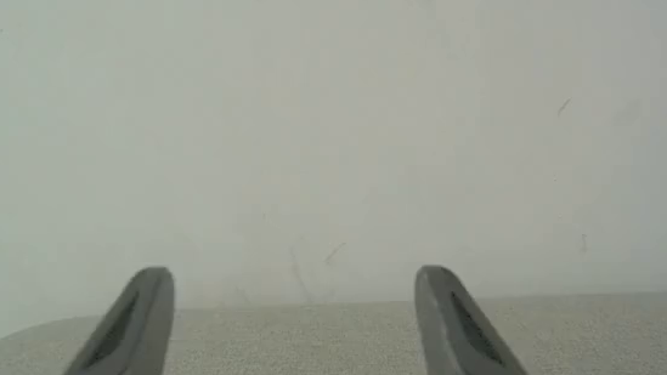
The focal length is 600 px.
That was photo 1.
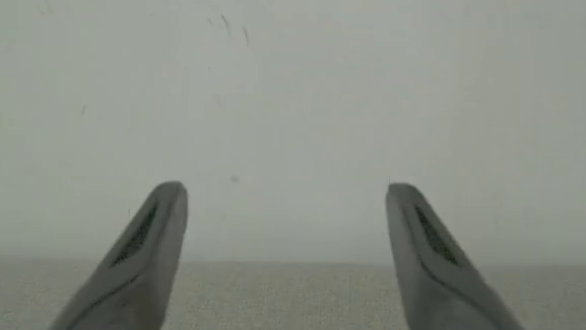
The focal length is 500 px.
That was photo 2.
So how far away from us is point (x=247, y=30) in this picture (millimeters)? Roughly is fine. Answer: 478 millimetres
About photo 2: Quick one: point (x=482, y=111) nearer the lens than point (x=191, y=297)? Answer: nope
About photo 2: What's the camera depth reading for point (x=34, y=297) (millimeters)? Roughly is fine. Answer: 390 millimetres
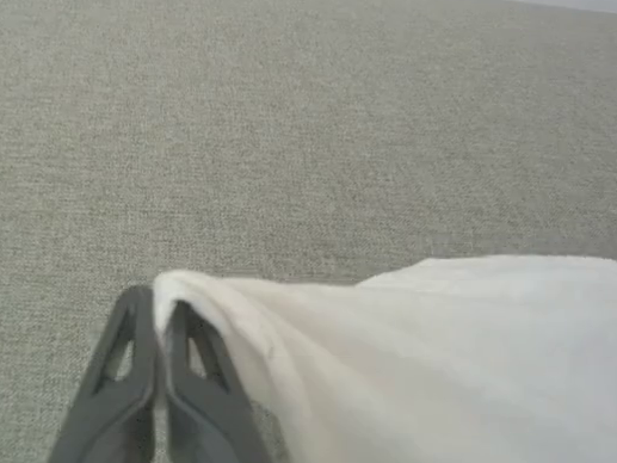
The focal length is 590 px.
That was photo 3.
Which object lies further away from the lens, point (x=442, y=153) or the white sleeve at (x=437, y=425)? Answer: point (x=442, y=153)
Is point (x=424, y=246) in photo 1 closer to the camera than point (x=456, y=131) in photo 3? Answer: nope
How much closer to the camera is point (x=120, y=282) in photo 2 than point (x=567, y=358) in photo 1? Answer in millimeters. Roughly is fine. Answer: 274 millimetres
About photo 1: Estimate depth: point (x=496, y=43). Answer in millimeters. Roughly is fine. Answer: 468 millimetres
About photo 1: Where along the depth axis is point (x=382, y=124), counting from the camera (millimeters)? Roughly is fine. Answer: 494 millimetres
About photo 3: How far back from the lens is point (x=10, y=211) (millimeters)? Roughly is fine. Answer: 179 millimetres
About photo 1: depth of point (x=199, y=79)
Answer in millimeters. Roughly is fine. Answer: 485 millimetres
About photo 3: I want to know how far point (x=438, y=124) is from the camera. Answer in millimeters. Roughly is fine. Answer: 262 millimetres
